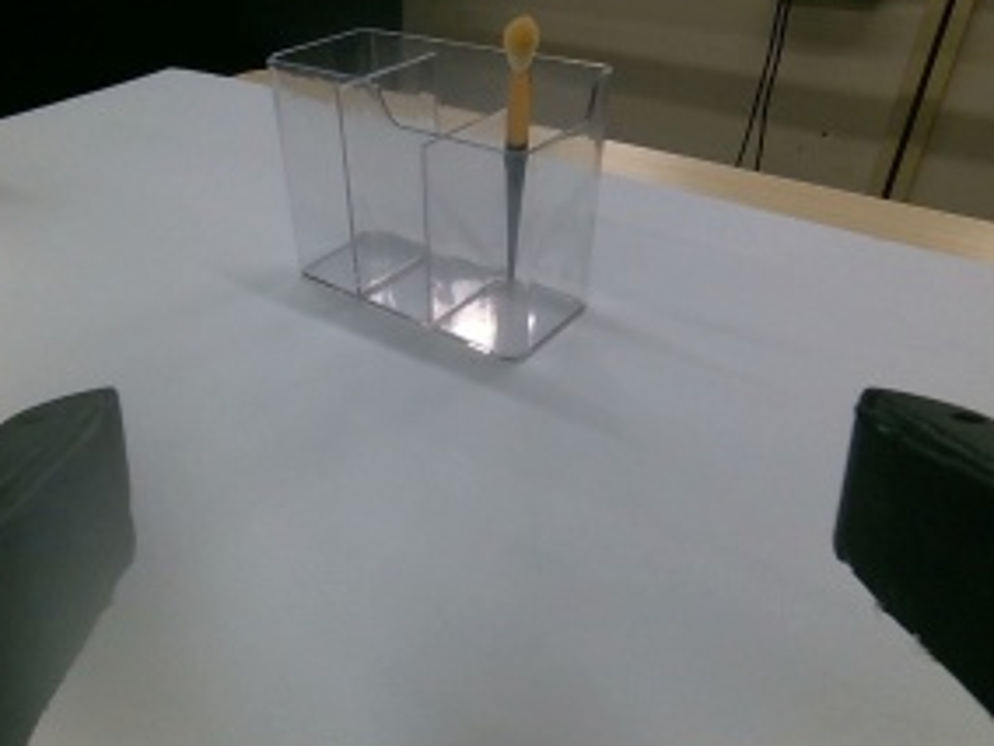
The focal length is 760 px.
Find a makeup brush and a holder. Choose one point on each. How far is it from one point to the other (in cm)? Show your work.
Makeup brush: at (523, 33), depth ≈ 20.3 cm
Holder: at (446, 218), depth ≈ 28.0 cm
Gap in the image plane ≈ 3.9 cm
Depth gap = 28.0 - 20.3 = 7.7 cm
Distance = √(gap in the image plane² + depth gap²) = √(3.9² + 7.7²) = 8.6 cm
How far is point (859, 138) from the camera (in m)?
1.346
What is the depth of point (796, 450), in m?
0.249
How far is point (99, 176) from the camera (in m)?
0.481
